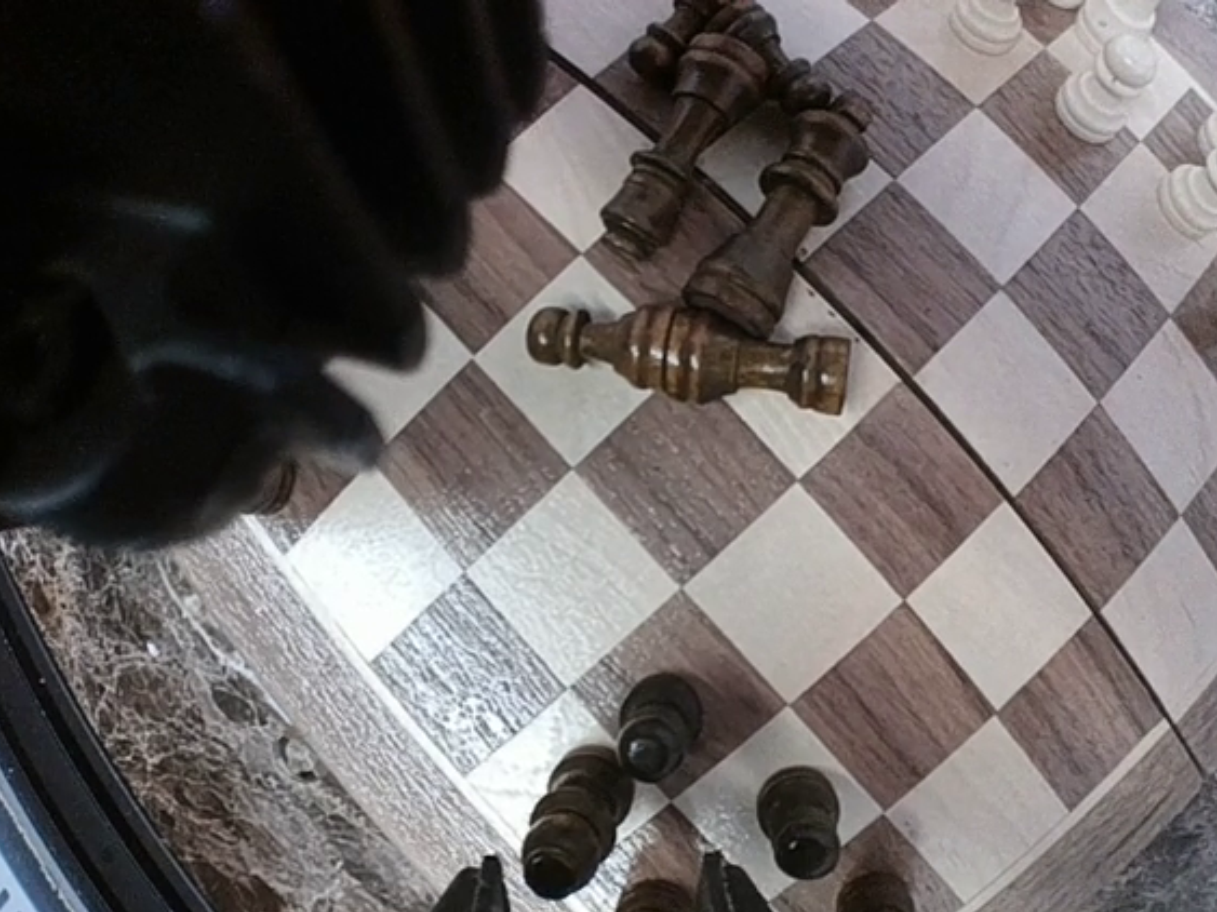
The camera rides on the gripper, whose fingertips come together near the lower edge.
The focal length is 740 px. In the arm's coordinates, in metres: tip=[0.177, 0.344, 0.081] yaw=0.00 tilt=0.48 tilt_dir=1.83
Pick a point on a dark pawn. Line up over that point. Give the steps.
Dark pawn: pixel (664, 718)
Where the gripper would land: (613, 856)
Error right in the picture ≈ 0.007 m
Error up in the picture ≈ 0.020 m
Picture right, in the arm's axes = (cos(yaw), sin(yaw)) = (cos(0.00), sin(0.00)) = (1.000, 0.000)
Picture up, in the arm's axes = (-sin(yaw), cos(yaw)) = (0.000, 1.000)
Move = error right × picture right + error up × picture up = 0.007 × (1.000, 0.000) + 0.020 × (0.000, 1.000) = (0.007, 0.020) m
Target = tip + move = (0.177, 0.344) + (0.007, 0.020) = (0.184, 0.364) m
Distance to move = √(0.007² + 0.020²) = 0.021 m
Already lined up (within 0.02 m)? 0.021 ≥ 0.02, so no
